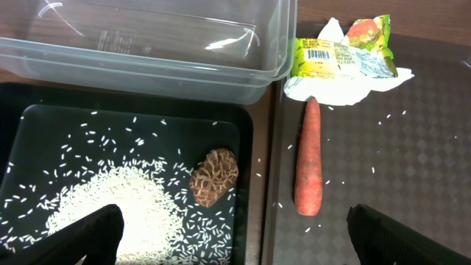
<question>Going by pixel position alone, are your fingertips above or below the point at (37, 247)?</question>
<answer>Above</answer>
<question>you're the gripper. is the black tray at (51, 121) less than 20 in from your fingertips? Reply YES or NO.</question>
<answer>YES</answer>
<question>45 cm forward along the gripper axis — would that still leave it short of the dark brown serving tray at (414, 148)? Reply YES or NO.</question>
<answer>NO</answer>
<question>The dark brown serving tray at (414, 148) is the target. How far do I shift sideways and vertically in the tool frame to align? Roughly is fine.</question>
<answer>Right by 22 cm, down by 8 cm</answer>
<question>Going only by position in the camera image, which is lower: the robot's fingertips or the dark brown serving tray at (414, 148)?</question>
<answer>The robot's fingertips</answer>
